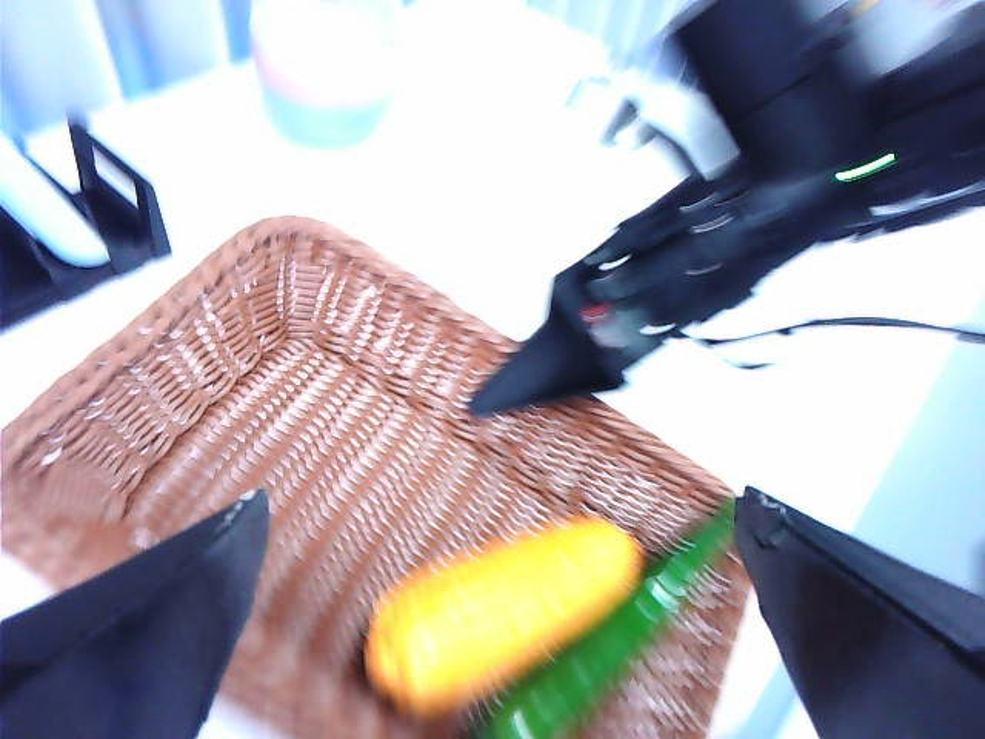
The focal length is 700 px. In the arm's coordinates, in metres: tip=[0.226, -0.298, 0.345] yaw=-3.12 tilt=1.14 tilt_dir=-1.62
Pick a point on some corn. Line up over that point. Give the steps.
Corn: at (500, 613)
Spot straight below the gripper: below the image
Gap right in the image ≈ 0.021 m
Gap up in the image ≈ 0.060 m
Image right, in the arm's axes = (cos(yaw), sin(yaw)) = (cos(-3.12), sin(-3.12)) = (-1.000, -0.022)
Image up, in the arm's axes = (-sin(yaw), cos(yaw)) = (0.022, -1.000)
Move = gap right × image right + gap up × image up = 0.021 × (-1.000, -0.022) + 0.060 × (0.022, -1.000) = (-0.020, -0.060) m
Goal = tip + move = (0.226, -0.298) + (-0.020, -0.060) = (0.206, -0.358) m
Length of the move = √((-0.020)² + (-0.060)²) = 0.063 m
Lined up already (within 0.02 m)? 0.063 ≥ 0.02, so no
